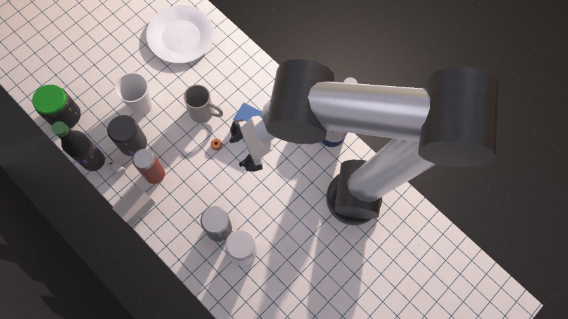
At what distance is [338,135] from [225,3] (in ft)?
4.693

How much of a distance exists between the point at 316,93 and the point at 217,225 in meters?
0.446

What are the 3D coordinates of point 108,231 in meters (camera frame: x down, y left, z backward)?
(0.300, 0.733, -2.034)

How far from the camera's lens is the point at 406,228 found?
4.129 feet

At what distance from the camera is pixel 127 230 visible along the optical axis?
80.23 inches

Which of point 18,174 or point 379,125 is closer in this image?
point 379,125

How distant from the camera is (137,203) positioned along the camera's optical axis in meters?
1.195

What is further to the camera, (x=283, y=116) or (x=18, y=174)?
(x=18, y=174)

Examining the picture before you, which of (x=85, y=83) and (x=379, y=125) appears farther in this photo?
(x=85, y=83)

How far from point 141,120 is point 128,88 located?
0.304ft

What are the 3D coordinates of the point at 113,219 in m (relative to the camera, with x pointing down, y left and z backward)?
(0.254, 0.717, -2.049)

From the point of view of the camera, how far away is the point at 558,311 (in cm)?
201.4

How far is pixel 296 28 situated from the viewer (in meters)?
2.375

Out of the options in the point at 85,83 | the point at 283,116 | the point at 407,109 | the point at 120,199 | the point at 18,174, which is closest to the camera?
the point at 407,109

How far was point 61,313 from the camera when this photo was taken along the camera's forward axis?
1245 mm

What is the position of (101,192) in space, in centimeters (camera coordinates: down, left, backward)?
(8.5, 46.7, -125.2)

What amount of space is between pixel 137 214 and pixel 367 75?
1443mm

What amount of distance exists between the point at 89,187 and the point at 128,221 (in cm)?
100.7

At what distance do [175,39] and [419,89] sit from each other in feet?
2.818

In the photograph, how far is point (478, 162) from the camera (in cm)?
73.2

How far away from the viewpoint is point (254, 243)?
109.8cm

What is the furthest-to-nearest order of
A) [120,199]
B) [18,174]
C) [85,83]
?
[18,174], [85,83], [120,199]

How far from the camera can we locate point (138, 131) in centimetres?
120.5
